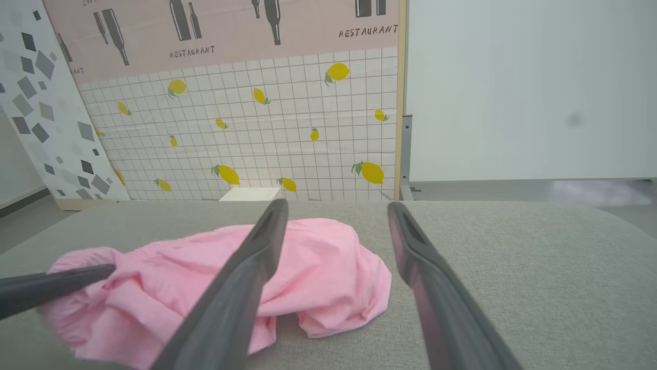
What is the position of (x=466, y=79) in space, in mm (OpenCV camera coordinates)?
(489, -368, 887)

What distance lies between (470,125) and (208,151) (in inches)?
40.18

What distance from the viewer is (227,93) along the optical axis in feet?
2.908

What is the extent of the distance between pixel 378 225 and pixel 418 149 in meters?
0.742

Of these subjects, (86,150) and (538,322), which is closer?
(538,322)

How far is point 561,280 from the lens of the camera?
0.256 metres

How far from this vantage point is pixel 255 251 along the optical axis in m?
0.081

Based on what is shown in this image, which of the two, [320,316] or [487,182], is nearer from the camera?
[320,316]

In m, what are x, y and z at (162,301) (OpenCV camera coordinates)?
(-0.123, 0.088, 0.185)

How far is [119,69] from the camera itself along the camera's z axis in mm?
900

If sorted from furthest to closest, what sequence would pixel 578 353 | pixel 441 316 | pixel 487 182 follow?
pixel 487 182 → pixel 578 353 → pixel 441 316

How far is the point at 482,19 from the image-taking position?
0.804 m

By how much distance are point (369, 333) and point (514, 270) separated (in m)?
0.179

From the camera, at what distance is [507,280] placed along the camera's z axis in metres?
0.262

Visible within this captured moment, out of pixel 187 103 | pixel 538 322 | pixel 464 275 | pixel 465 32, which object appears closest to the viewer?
pixel 538 322

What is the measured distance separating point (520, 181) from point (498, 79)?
1.403 ft

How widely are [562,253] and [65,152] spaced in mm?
1729

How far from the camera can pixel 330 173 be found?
3.151 ft

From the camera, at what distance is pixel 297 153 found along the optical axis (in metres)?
0.946

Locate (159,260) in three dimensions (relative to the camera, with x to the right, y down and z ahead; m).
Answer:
(-0.147, 0.067, 0.217)

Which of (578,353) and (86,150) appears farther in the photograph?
(86,150)

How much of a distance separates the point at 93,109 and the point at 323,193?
39.32 inches

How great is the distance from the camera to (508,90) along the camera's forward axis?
2.884 ft
